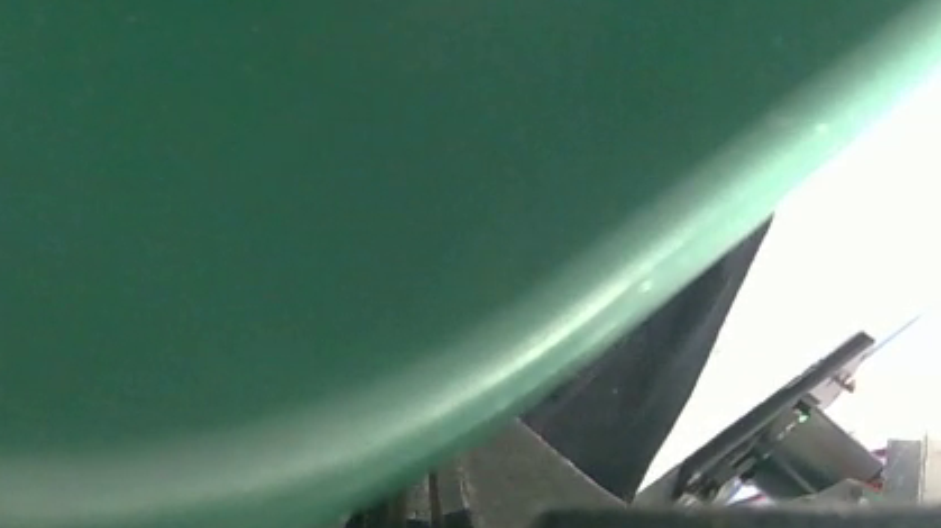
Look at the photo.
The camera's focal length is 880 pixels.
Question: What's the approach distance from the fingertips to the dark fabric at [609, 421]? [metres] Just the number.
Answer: 0.064

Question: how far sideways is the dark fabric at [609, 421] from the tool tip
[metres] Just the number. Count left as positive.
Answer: -0.065

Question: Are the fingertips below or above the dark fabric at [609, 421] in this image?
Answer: above

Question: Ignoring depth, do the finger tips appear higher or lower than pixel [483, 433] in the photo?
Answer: higher

